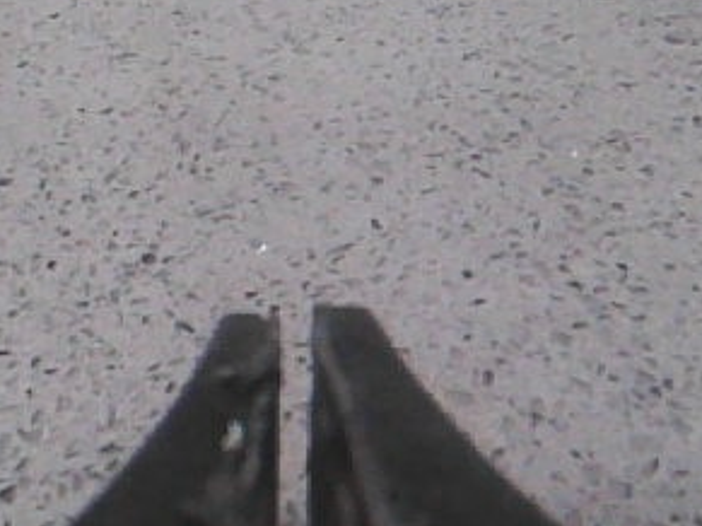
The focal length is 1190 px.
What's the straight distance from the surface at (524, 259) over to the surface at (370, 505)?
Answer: They're about 124 mm apart.
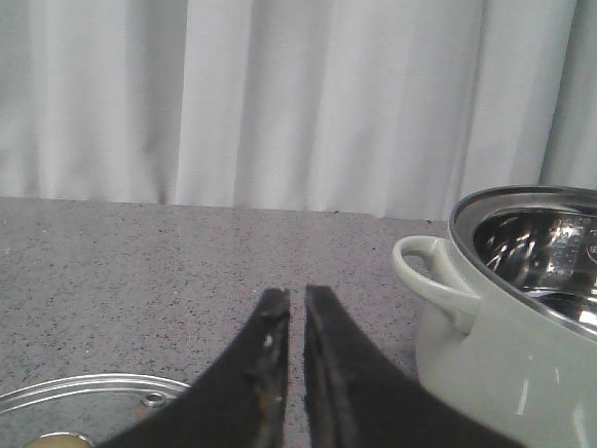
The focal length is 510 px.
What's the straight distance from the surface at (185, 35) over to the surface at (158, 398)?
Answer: They're about 423 mm apart.
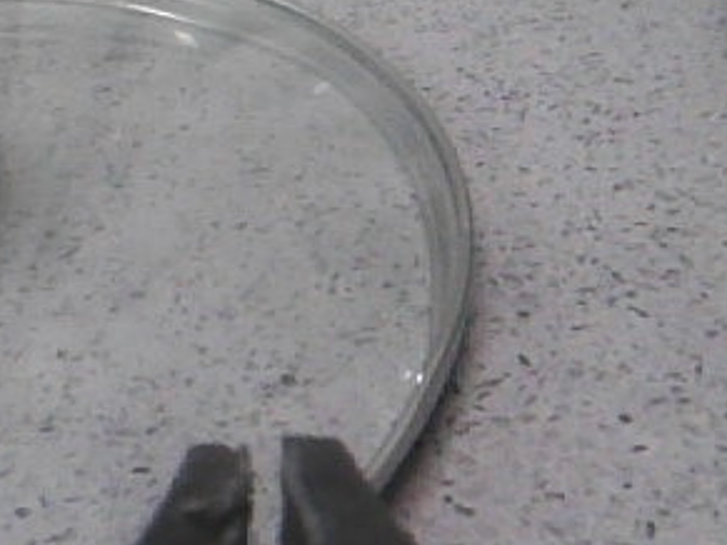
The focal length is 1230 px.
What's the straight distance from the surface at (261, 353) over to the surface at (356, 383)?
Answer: They're about 17 mm apart.
